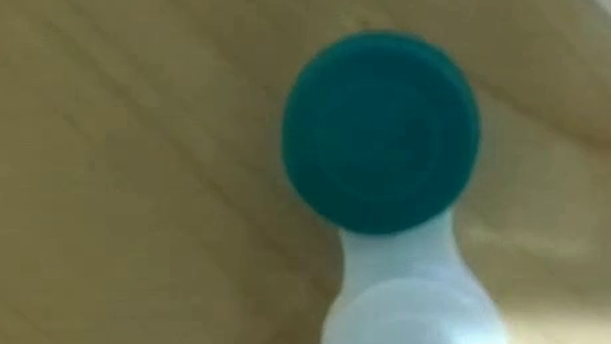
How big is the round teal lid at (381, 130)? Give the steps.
Actual size ≈ 2.9 cm
Opposite edges: (381, 32), (381, 233)
Size in pixels = 233 - 32 = 201 px
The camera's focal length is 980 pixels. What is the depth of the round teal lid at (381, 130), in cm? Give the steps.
Distance = focal length * actual size / size in pixels = 980 * 2.9 / 201 = 14.1 cm
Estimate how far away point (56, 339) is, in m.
0.177
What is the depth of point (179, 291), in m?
0.171
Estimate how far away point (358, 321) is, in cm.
15.3
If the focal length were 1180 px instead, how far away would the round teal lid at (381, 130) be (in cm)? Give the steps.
Distance = focal length * actual size / size in pixels = 1180 * 2.9 / 201 = 17.0 cm
